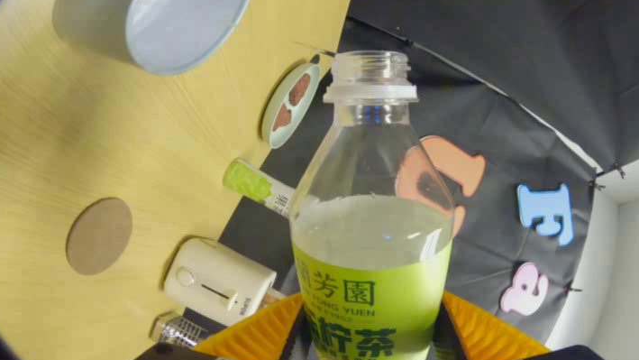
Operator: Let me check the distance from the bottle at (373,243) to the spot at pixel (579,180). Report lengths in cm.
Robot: 137.3 centimetres
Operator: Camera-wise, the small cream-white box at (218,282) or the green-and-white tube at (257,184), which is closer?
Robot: the small cream-white box
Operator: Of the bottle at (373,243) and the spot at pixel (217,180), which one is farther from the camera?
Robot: the spot at pixel (217,180)
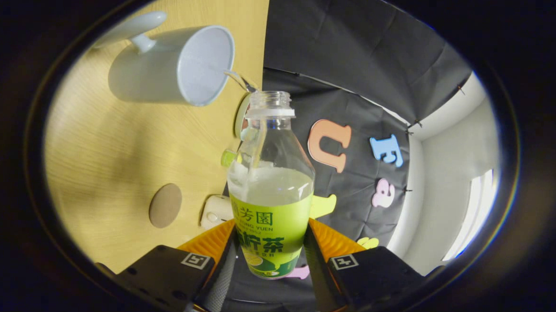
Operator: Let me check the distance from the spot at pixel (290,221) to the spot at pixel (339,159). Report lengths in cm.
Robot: 79.7 centimetres
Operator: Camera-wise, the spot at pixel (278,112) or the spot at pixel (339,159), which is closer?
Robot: the spot at pixel (278,112)
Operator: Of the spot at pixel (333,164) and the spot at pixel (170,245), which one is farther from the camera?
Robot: the spot at pixel (333,164)
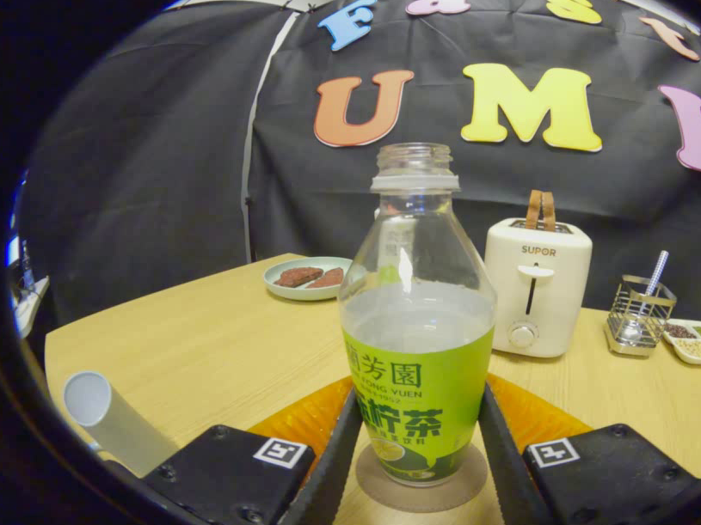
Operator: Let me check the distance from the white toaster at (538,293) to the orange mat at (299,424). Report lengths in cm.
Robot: 25.3 centimetres
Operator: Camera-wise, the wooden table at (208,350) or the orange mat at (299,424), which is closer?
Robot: the orange mat
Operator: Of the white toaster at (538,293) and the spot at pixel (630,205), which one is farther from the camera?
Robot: the spot at pixel (630,205)
